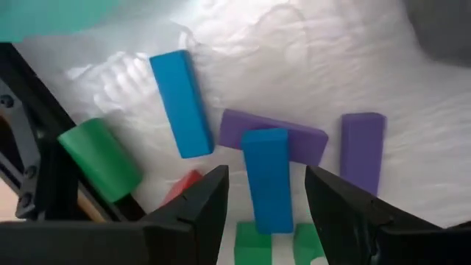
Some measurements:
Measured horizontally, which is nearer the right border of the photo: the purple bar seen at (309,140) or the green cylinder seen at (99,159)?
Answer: the purple bar
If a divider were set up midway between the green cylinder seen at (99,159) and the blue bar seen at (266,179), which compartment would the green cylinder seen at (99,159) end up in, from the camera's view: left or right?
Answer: left
